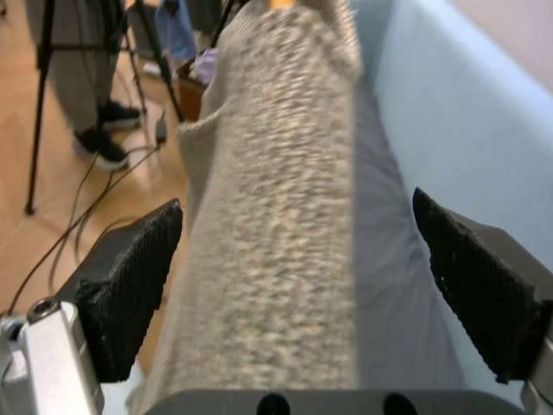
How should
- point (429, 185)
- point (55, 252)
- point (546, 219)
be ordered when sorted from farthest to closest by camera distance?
point (55, 252), point (429, 185), point (546, 219)

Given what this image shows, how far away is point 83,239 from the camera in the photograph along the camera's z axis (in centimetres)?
121.8

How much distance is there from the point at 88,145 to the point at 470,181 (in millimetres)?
1689

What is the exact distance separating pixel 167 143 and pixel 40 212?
669mm

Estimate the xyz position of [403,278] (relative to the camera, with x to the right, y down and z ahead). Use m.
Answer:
(0.336, 0.135, 0.718)

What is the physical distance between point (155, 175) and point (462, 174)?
138.9 centimetres

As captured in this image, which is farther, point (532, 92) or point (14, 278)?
point (14, 278)

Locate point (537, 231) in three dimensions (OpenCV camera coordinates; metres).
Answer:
(0.500, 0.032, 0.525)

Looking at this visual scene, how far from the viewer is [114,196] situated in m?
1.38

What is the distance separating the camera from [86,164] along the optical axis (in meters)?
1.47

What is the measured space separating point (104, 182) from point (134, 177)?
0.14 meters

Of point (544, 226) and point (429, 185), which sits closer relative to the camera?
point (544, 226)

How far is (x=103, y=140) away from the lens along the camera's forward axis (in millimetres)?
1504

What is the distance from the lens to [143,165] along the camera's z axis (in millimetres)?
1544

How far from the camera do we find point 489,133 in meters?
0.65

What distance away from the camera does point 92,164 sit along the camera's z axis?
1472 mm

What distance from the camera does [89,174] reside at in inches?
56.44

